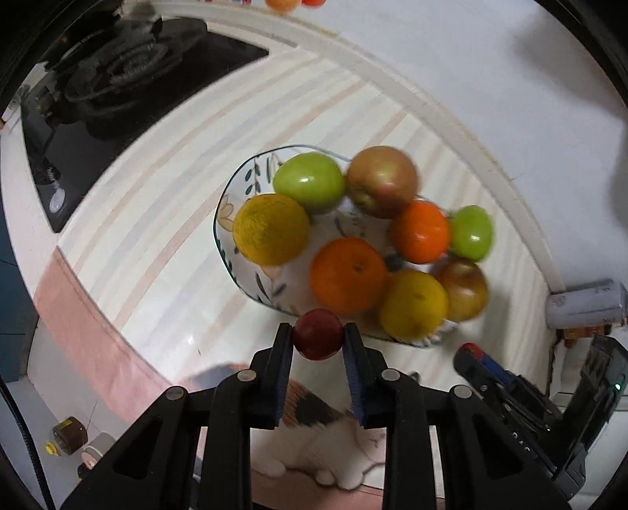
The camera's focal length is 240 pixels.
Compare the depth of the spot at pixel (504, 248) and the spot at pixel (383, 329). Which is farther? spot at pixel (504, 248)
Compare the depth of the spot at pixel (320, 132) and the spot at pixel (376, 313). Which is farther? spot at pixel (320, 132)
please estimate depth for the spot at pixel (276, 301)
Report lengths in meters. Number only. 0.188
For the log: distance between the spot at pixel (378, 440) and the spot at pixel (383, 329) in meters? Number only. 0.137
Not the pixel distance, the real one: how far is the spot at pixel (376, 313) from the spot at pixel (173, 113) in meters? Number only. 0.324
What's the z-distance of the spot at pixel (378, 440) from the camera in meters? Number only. 0.208
